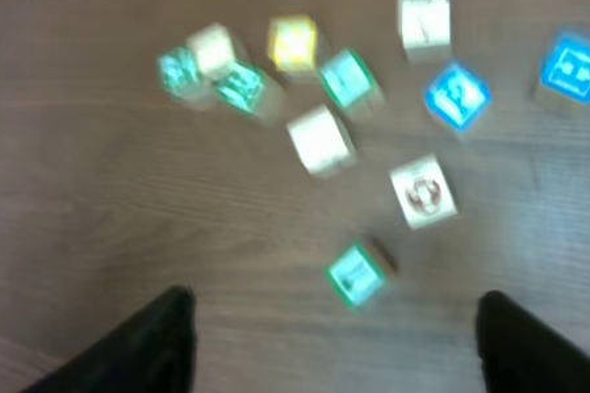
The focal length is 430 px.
Across, is the cropped cube at (421, 187) bigger than 0.5 inches? (yes/no) -> Yes.
Across, is the green-edged block at (356, 276) bigger than 2.7 inches? (yes/no) -> No.
